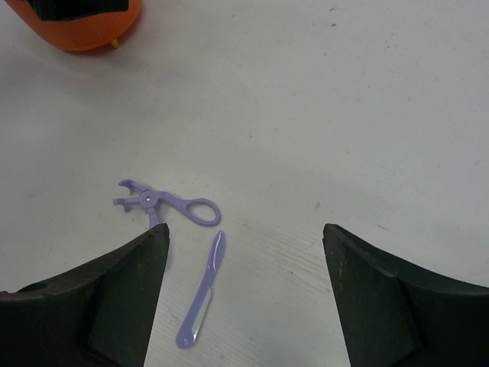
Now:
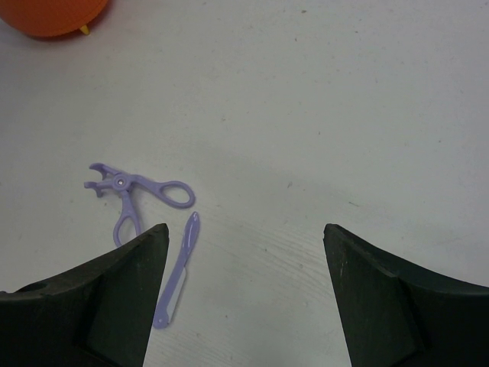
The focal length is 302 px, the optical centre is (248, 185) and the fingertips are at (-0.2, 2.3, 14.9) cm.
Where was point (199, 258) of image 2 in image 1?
[224, 278]
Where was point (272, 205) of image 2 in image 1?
[299, 226]
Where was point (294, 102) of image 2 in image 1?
[323, 120]
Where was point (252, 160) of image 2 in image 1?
[279, 178]
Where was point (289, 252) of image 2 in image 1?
[316, 276]
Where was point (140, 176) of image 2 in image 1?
[168, 193]
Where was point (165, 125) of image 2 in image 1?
[192, 140]
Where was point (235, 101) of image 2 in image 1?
[263, 117]
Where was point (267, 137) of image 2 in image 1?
[295, 155]
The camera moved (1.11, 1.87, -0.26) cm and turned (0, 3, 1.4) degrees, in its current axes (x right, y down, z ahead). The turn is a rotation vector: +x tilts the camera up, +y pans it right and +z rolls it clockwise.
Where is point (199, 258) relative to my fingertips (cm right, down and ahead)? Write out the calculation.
Match in image 1: (224, 278)
Lens distortion: small
Corrected for the turn = (224, 278) rotated by (0, -3, -1.4) degrees = (210, 279)
Disparity in y = 279 − 258 = 21 px
Pixels from centre = 279 − 185 = 94 px
Depth = (focal length × move down − pixels from centre × move ahead) / disparity = (302 × 1.87 − 94 × (-0.26)) / 21 = (564.74 − (-24.44)) / 21 = 589.18 / 21 = 28.1 cm
Right of the camera = (x − centre x) × depth / focal length = (199 − 248) × 28.1 / 302 = -4.6 cm
Down from the camera = (y − centre y) × depth / focal length = (258 − 185) × 28.1 / 302 = 6.8 cm
From the fingertips = (right, down, depth) − fingertips = (-4.6, 6.8, 28.1) − (-0.2, 2.3, 14.9) = (-4.4, 4.5, 13.2) cm
Between the fingers? no
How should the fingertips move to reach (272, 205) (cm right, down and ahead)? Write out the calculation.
Match in image 1: (299, 226)
Lens distortion: small
Corrected for the turn = (299, 226) rotated by (0, -3, -1.4) degrees = (284, 225)
Disparity in y = 225 − 205 = 20 px
Pixels from centre = 225 − 185 = 40 px
Depth = (focal length × move down − pixels from centre × move ahead) / disparity = (302 × 1.87 − 40 × (-0.26)) / 20 = (564.74 − (-10.4)) / 20 = 575.14 / 20 = 28.8 cm
Right of the camera = (x − centre x) × depth / focal length = (272 − 248) × 28.8 / 302 = 2.3 cm
Down from the camera = (y − centre y) × depth / focal length = (205 − 185) × 28.8 / 302 = 1.9 cm
From the fingertips = (right, down, depth) − fingertips = (2.3, 1.9, 28.8) − (-0.2, 2.3, 14.9) = (2.5, -0.4, 13.9) cm
Between the fingers? no
